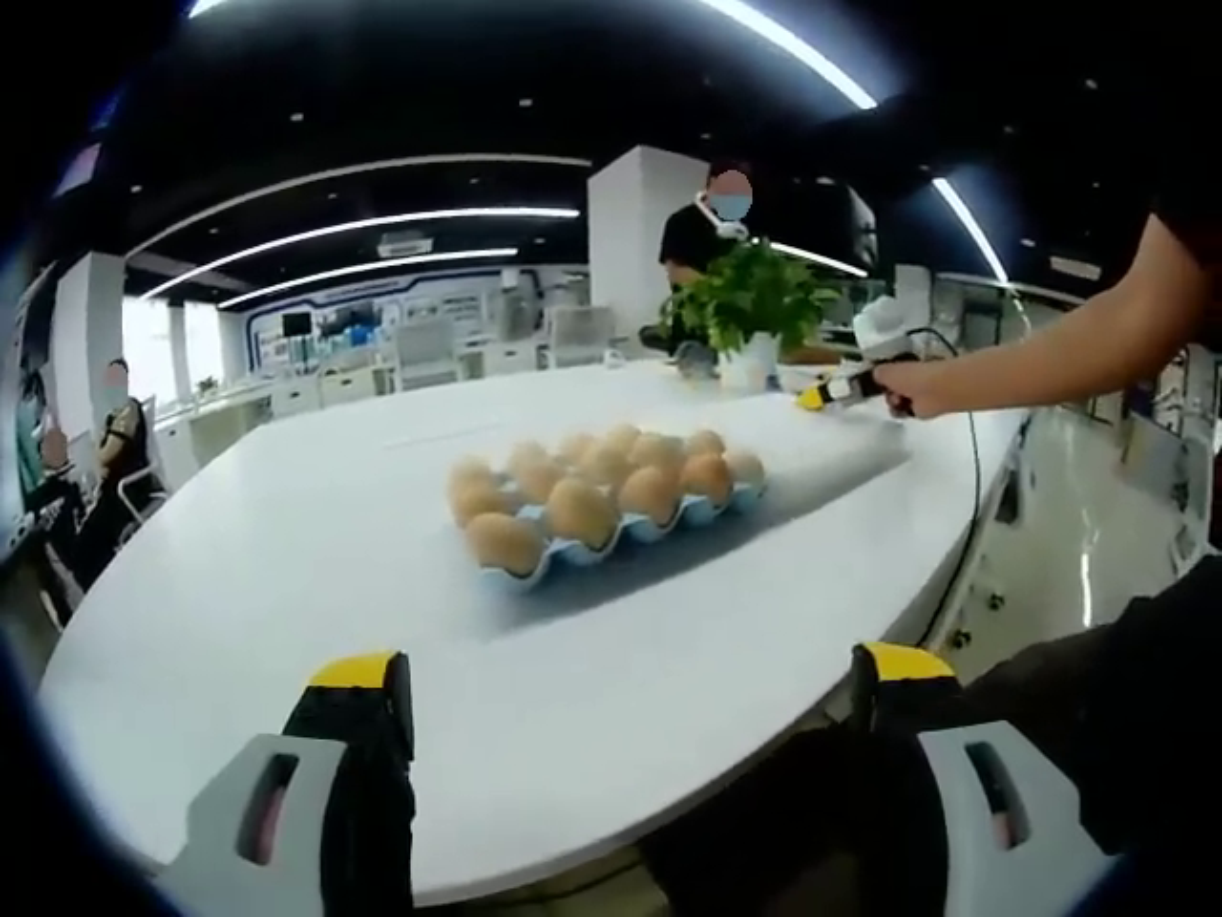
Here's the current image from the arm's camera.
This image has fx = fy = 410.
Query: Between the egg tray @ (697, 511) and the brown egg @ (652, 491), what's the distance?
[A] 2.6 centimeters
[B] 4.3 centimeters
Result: [B]
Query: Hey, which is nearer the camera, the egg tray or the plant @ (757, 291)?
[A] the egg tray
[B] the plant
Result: [A]
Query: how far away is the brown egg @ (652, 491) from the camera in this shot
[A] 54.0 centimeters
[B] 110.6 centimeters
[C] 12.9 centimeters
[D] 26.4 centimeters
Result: [D]
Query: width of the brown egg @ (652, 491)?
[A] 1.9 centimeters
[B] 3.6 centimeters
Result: [B]
